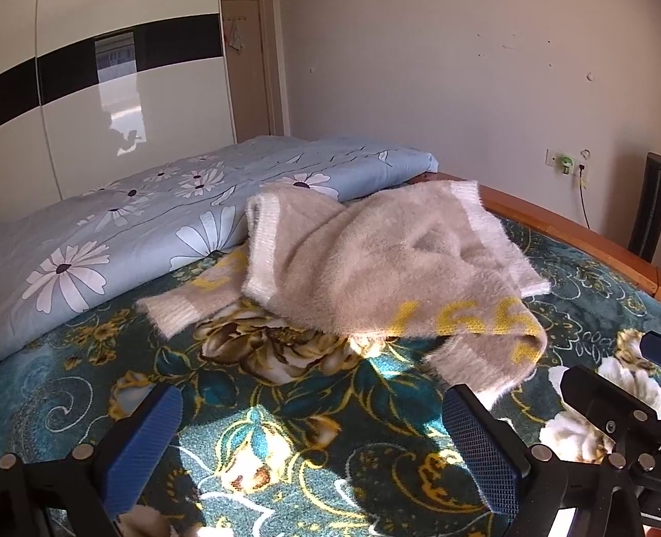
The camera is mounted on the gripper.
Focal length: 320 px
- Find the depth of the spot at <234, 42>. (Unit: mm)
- 2515 mm
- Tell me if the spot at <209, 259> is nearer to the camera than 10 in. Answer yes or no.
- no
